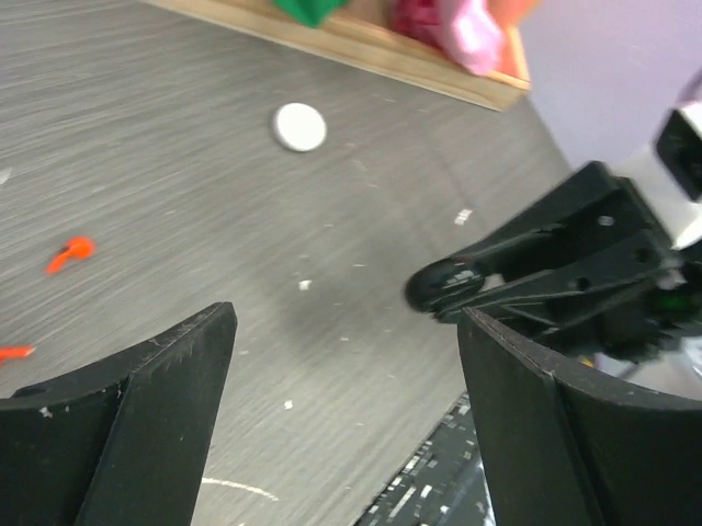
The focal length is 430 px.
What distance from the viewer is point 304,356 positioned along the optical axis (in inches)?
14.92

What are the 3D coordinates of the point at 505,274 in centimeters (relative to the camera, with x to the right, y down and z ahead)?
(10.8, 0.7, 30.2)

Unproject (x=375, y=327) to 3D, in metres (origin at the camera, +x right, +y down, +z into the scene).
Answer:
(0.024, 0.061, 0.424)

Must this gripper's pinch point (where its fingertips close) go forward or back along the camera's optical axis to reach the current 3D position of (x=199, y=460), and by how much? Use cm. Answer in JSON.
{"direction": "back", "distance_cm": 3.5}

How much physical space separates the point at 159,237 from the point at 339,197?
179 mm

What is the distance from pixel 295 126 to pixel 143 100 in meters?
0.136

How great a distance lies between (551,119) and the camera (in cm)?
69.1

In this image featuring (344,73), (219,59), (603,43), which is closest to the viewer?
(219,59)

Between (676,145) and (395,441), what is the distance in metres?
0.316

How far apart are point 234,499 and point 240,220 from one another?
22.5cm

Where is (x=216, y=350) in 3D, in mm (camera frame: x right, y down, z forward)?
(-40, 25, 128)

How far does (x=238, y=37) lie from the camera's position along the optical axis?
1.422 ft

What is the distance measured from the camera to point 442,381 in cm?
44.6

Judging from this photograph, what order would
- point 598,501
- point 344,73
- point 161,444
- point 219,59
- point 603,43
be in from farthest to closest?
point 603,43 > point 344,73 > point 219,59 > point 161,444 > point 598,501

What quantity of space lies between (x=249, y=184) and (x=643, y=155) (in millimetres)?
303

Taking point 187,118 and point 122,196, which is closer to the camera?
point 122,196

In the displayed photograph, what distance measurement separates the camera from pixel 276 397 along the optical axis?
357 millimetres

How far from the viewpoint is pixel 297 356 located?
1.232 feet

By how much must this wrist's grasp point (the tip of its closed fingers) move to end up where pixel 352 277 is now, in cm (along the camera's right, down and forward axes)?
(0.4, -0.4, 27.6)

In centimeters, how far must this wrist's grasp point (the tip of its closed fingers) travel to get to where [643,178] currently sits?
20.6

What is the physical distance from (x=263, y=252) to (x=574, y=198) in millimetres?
251

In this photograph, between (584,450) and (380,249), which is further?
(380,249)

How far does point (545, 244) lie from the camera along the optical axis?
27.7 centimetres

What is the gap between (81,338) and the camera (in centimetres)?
30.0

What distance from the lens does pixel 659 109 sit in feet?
1.977

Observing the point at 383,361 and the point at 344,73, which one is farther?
the point at 344,73

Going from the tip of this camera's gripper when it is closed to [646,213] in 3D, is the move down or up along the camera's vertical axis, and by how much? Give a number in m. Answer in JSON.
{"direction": "up", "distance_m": 0.046}
